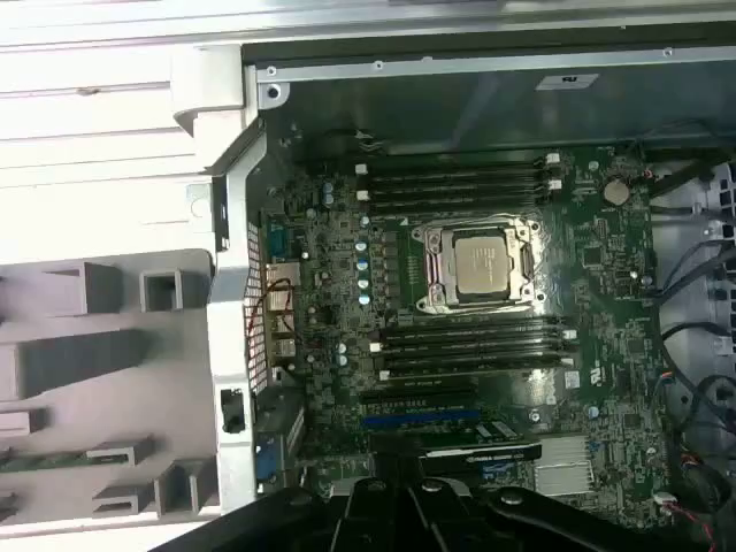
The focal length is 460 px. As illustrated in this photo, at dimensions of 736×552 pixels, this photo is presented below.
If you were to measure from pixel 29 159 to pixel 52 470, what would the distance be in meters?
0.255

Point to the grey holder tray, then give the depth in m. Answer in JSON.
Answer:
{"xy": [69, 368], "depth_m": 0.273}

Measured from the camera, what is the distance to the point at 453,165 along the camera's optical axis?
1.185ft

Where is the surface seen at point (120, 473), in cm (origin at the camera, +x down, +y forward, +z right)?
(15.1, 35.8, -19.5)

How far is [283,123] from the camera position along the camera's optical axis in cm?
25.7

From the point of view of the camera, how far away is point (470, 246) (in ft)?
1.161

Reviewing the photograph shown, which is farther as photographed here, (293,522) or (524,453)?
(524,453)

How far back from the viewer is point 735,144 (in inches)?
14.22

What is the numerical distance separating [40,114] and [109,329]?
0.624 feet

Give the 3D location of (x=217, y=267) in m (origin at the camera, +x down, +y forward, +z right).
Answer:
(-0.007, 0.221, -0.072)

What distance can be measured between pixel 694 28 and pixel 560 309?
201mm

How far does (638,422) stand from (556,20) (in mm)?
336

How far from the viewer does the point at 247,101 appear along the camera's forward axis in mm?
212

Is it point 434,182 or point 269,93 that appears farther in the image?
point 434,182

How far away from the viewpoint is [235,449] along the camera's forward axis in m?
0.203

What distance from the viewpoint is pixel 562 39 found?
23.0cm

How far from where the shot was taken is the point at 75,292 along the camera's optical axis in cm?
36.3

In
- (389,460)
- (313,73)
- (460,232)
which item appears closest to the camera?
(389,460)
